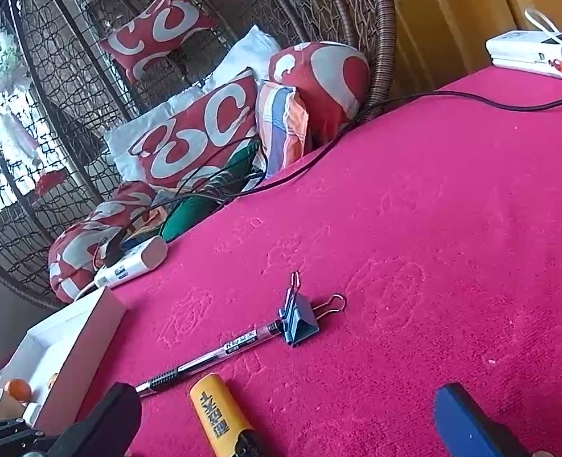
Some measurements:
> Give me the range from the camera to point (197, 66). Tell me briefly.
Somewhere near 100 centimeters.
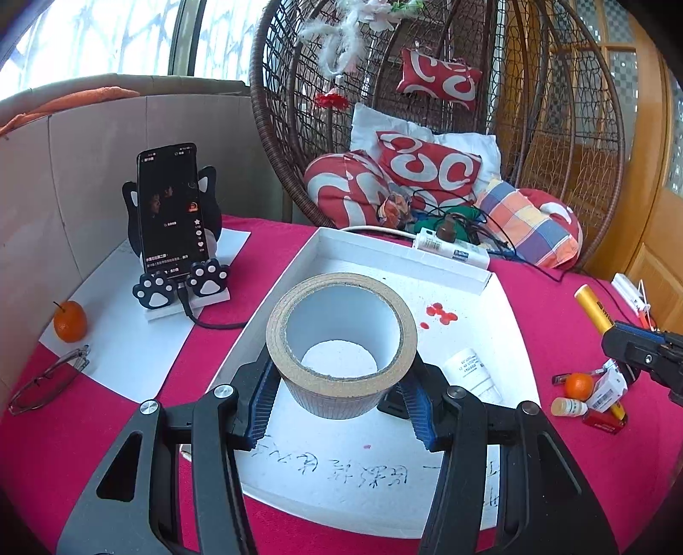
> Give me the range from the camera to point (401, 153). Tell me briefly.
Somewhere near 73 centimeters.
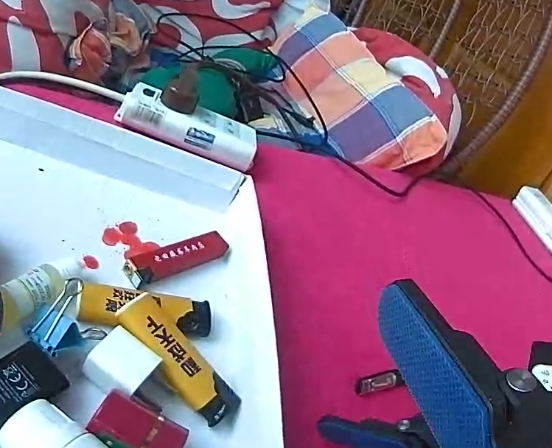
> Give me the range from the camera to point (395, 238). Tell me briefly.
Somewhere near 47 centimeters.
